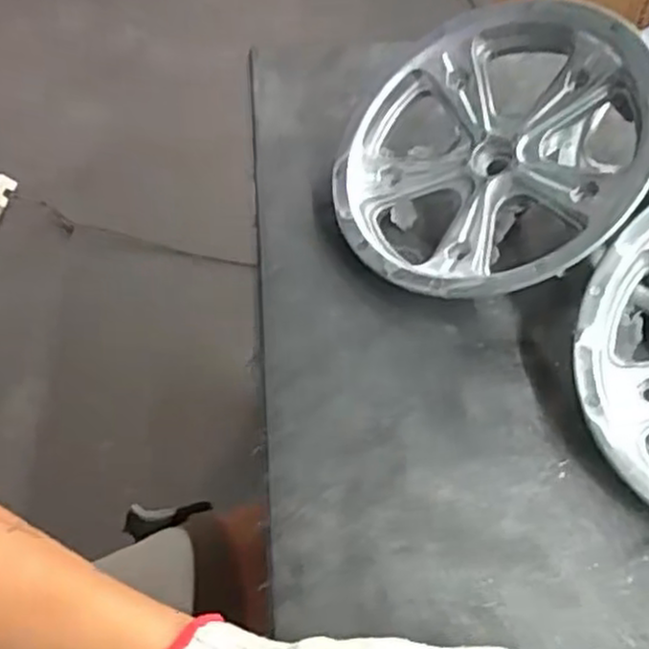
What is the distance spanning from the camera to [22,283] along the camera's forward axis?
66.09 inches

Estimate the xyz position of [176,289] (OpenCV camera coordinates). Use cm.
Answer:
(-32.0, -7.0, 165.4)

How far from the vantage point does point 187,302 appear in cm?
165.1

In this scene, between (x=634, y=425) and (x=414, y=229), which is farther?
(x=414, y=229)

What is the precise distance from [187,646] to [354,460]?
0.16 metres

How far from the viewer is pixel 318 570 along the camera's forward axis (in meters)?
0.38

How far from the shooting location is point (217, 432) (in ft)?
5.23

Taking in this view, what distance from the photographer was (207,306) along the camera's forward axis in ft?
5.39

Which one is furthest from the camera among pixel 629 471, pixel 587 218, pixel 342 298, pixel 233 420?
pixel 233 420

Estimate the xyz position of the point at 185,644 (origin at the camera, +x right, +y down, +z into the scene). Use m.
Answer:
(-0.056, 0.130, 0.295)

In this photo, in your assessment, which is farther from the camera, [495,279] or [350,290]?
[350,290]

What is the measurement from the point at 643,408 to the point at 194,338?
1.32m

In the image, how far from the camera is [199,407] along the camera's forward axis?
1.62m

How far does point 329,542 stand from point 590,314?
7.72 inches

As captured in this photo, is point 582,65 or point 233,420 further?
point 233,420

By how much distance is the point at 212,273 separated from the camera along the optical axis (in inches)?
64.13

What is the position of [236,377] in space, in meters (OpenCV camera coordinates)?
(-0.187, 0.121, 1.617)

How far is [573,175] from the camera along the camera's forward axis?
0.47 meters

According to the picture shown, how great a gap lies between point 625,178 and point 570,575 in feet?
0.75

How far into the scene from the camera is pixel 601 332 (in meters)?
0.42

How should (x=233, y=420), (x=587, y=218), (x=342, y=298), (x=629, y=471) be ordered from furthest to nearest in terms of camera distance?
(x=233, y=420), (x=342, y=298), (x=587, y=218), (x=629, y=471)

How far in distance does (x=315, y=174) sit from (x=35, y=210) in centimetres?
124.4

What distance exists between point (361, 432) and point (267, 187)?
0.23m
